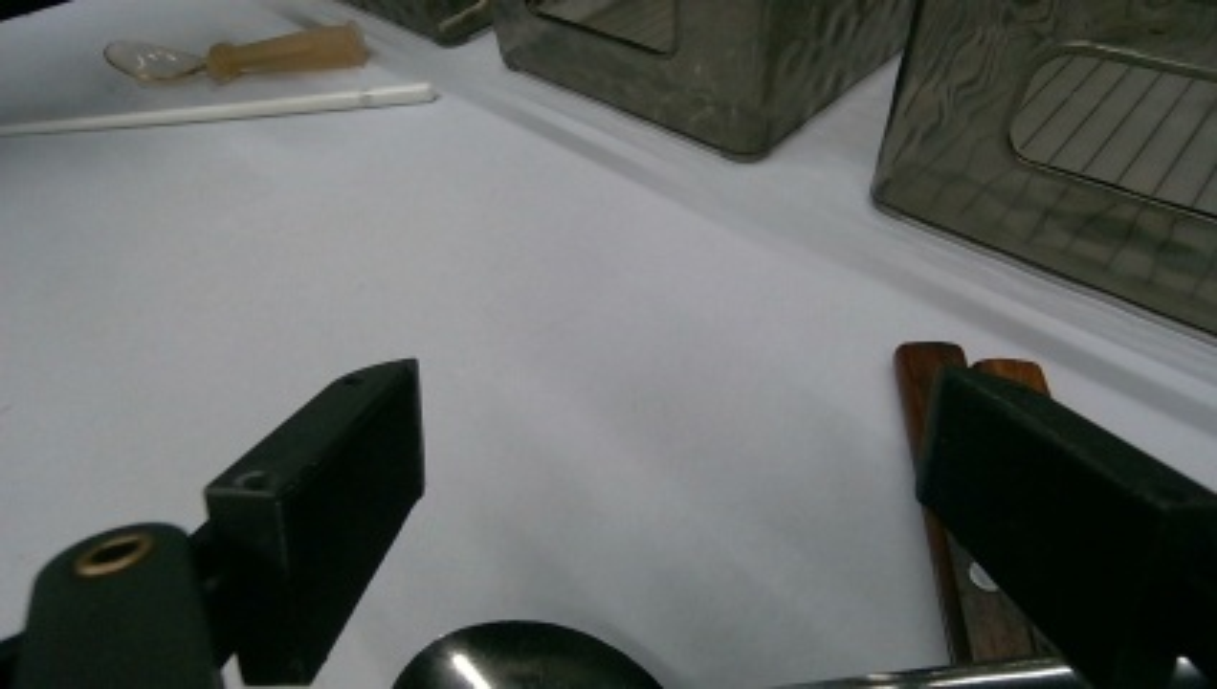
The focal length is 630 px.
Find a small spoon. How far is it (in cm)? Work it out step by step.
Location: (239, 58)
Endpoints: (117, 65), (366, 47)
Span in the image = √((366 − 117)² + (65 − 47)²) = 250 px
Actual span ≈ 13.3 cm
Depth = focal length × actual span ÷ span in the image = 630 × 13.3 ÷ 250 = 33.5 cm
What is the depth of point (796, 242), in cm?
19.4
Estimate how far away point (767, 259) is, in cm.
19.0
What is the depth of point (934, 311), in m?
0.171
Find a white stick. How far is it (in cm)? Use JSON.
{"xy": [216, 110], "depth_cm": 29.3}
